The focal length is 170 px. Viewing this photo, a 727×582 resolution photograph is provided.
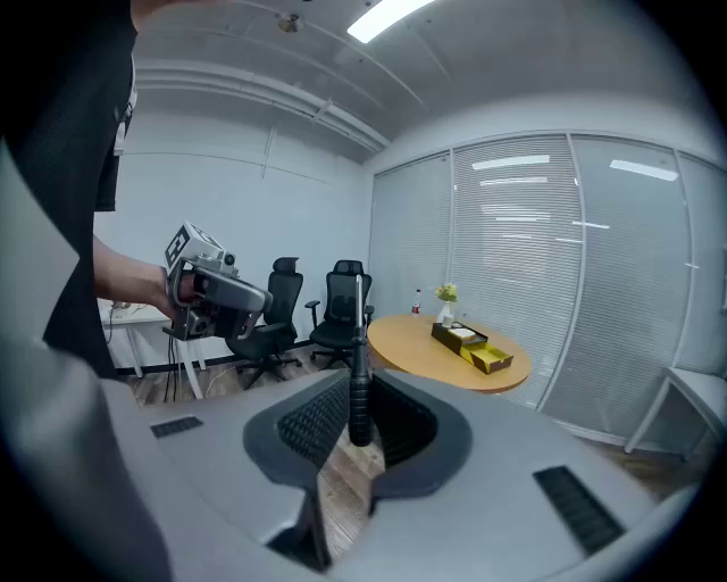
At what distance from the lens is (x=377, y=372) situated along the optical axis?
10.2 centimetres

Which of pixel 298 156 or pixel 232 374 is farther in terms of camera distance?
pixel 298 156

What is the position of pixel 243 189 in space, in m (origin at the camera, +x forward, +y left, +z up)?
(1.430, 1.262, 1.023)

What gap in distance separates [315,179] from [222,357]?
2.340 metres

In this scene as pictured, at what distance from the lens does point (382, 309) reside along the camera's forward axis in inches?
86.27

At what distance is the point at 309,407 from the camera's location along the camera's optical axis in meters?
0.068

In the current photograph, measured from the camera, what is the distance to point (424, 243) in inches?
67.70

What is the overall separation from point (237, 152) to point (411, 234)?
2.127 meters

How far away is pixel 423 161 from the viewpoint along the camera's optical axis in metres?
1.639

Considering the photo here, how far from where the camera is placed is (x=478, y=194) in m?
1.253

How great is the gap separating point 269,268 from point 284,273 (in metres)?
0.316

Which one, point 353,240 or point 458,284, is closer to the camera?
point 458,284

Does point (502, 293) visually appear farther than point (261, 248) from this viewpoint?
No

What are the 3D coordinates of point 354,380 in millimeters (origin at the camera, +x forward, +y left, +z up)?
(103, 6, -61)

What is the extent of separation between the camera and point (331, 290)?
76.48 inches

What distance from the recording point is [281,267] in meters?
1.577

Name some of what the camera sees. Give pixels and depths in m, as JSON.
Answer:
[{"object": "screwdriver", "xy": [359, 401], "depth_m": 0.099}]

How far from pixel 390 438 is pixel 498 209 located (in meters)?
1.700
